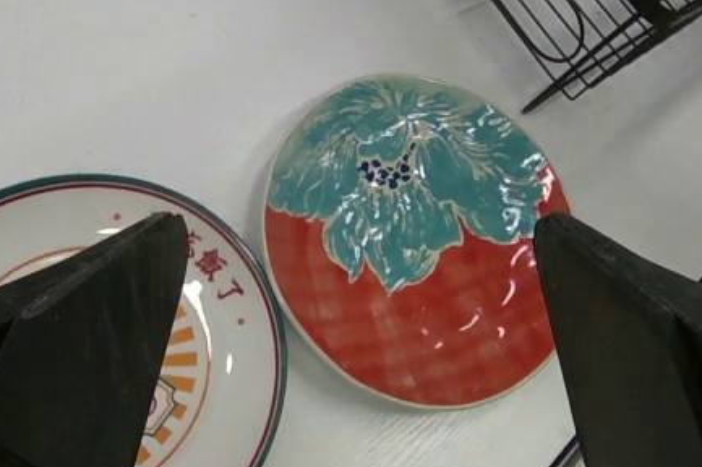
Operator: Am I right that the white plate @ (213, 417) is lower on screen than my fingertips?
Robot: yes
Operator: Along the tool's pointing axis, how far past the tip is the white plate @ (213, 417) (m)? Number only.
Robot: 0.016
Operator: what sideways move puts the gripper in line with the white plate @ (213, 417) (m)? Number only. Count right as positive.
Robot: -0.083
